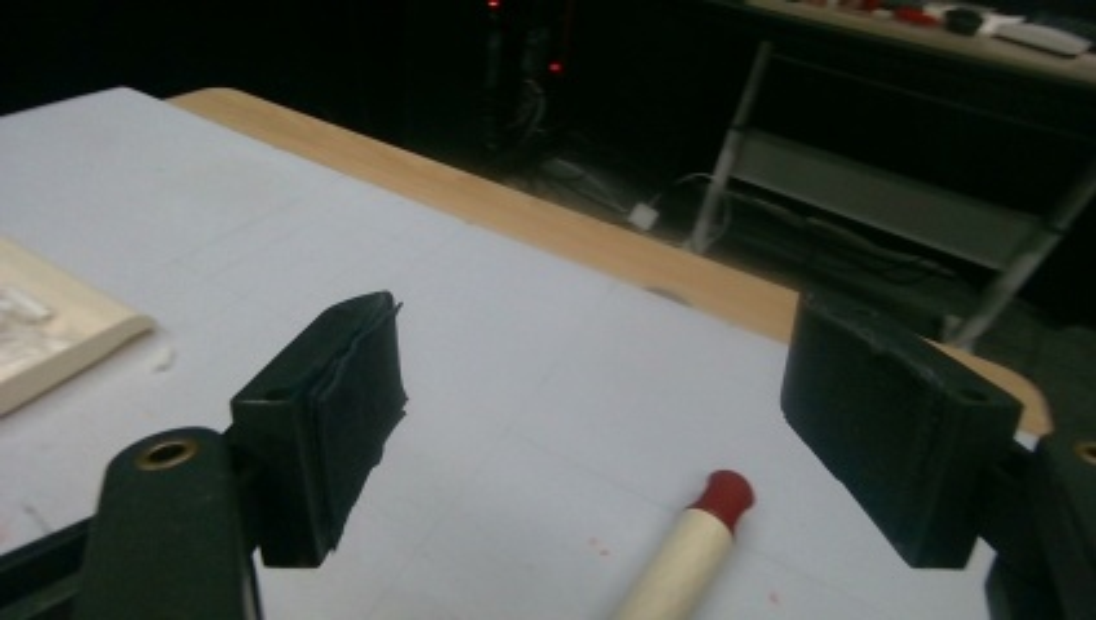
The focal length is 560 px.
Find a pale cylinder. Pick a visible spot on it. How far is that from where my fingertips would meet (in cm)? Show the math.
Where the fingertips would meet: pixel (591, 342), depth ≈ 11.2 cm
Pale cylinder: pixel (668, 590), depth ≈ 20.3 cm
Forward = object depth - fingertip depth = 20.3 - 11.2 = 9.1 cm
Right of the fingertips ≈ 3.5 cm
Down from the fingertips ≈ 9.6 cm
Straight-line distance = √(forward² + right² + down²) = √(9.1² + 3.5² + 9.6²) = 13.7 cm
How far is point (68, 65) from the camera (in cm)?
98.8
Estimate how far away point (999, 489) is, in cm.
6.6
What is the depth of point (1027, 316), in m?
1.693
